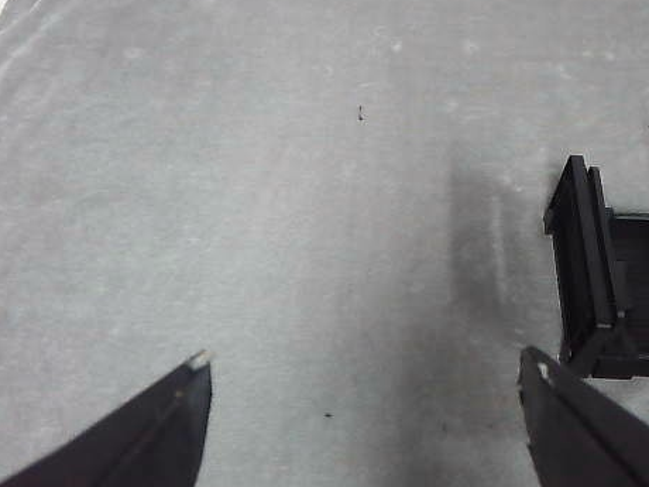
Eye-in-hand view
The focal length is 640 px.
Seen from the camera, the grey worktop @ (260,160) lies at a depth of 20.3 in.
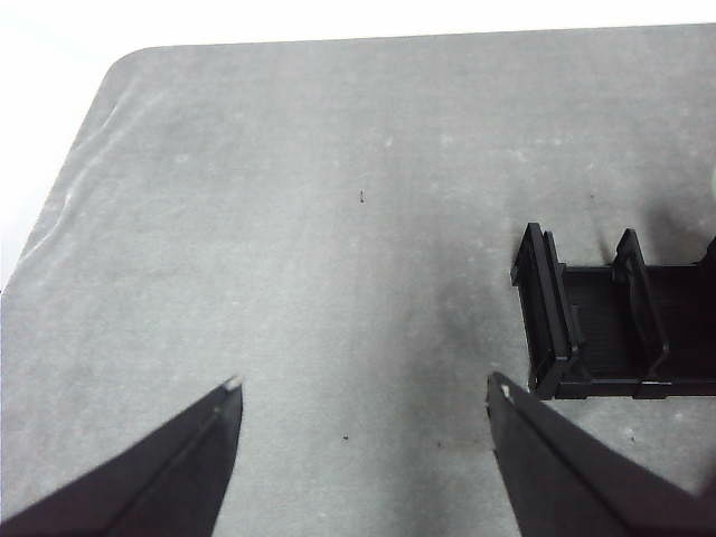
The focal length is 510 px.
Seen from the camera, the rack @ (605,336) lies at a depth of 16.9 in.
